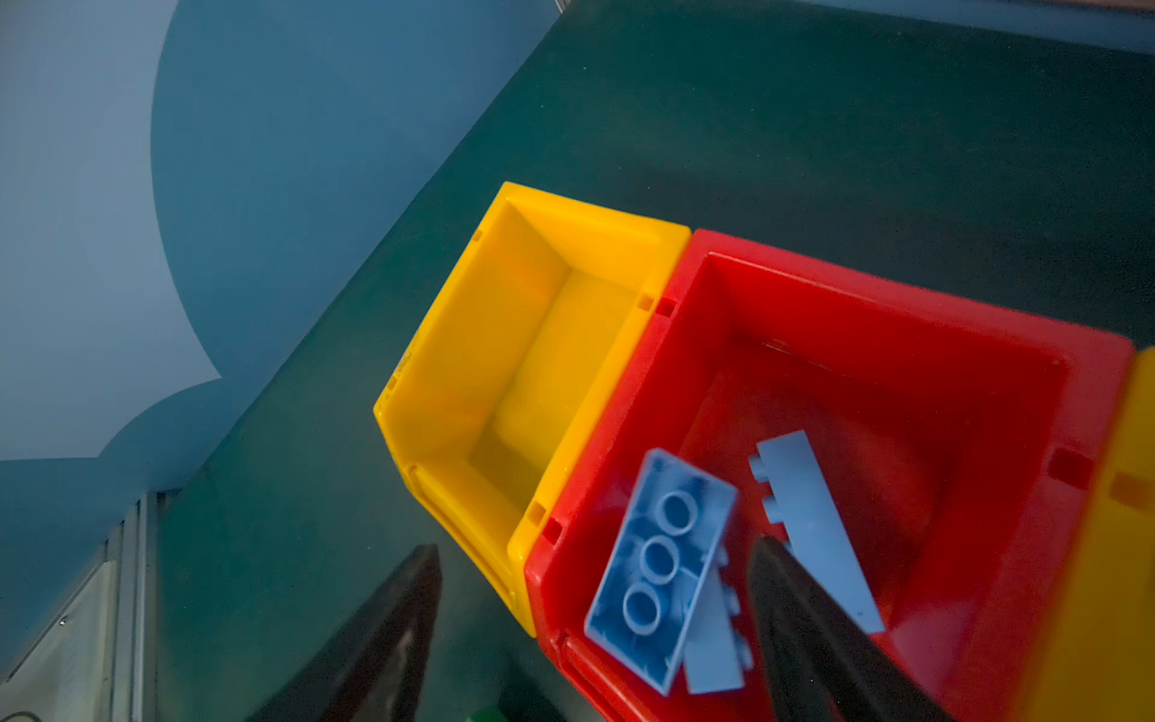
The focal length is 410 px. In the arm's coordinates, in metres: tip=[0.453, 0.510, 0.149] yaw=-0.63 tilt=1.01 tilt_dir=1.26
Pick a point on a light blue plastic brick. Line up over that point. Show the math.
Light blue plastic brick: pixel (680, 507)
Going straight down, the gripper lands at: (656, 562)
Offset right in the picture: about 0.009 m
Offset up in the picture: about 0.018 m
Picture right, in the arm's axes = (cos(yaw), sin(yaw)) = (cos(-0.63), sin(-0.63)) = (0.808, -0.589)
Picture up, in the arm's axes = (-sin(yaw), cos(yaw)) = (0.589, 0.808)
Move = offset right * picture right + offset up * picture up = 0.009 * (0.808, -0.589) + 0.018 * (0.589, 0.808) = (0.018, 0.009) m
Goal = tip + move = (0.453, 0.510) + (0.018, 0.009) = (0.471, 0.519) m
Length of the move = sqrt(0.018^2 + 0.009^2) = 0.02012 m
Lined up before moving (within 0.02 m)? 0.02012 >= 0.02, so no
